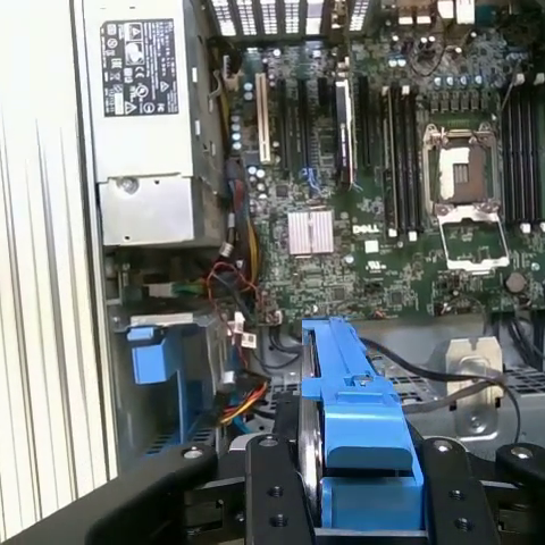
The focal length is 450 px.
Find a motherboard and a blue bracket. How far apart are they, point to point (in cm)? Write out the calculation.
Motherboard: at (388, 148), depth ≈ 45.4 cm
Blue bracket: at (366, 442), depth ≈ 9.2 cm
Gap across the image ≈ 18.2 cm
Depth gap = 45.4 - 9.2 = 36.2 cm
Distance = √(gap across the image² + depth gap²) = √(18.2² + 36.2²) = 40.5 cm
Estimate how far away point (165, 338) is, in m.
0.328
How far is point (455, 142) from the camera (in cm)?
45.8
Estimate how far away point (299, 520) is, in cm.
7.5
